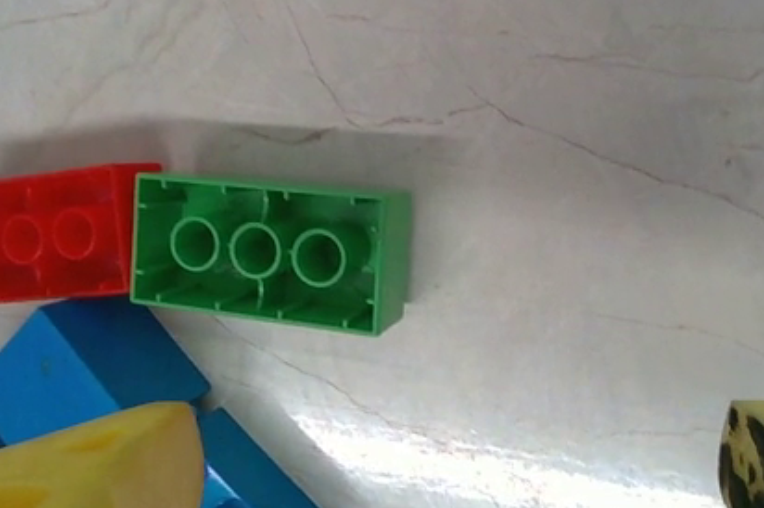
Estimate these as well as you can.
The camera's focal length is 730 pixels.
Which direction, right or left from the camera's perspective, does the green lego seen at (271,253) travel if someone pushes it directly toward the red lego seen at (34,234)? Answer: left
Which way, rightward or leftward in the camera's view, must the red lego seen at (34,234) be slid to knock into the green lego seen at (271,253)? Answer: rightward
